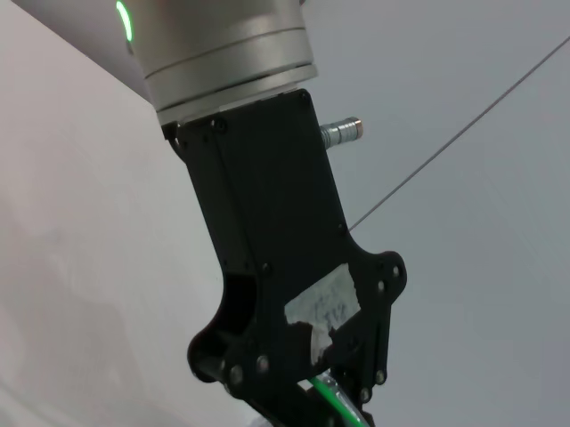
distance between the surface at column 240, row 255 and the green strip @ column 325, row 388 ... 6 centimeters.
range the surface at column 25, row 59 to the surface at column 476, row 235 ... 39 centimeters.
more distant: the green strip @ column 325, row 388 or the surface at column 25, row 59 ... The surface at column 25, row 59.
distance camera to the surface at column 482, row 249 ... 45 centimeters.
